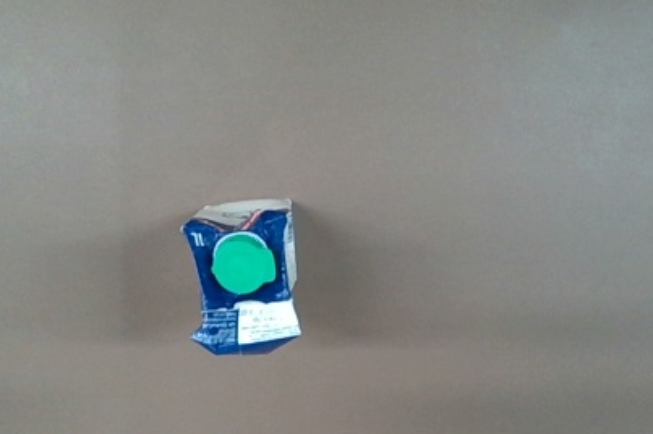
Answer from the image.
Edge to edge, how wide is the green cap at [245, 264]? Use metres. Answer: About 0.033 m.
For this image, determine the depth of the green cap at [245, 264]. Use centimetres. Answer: About 33.9 cm.
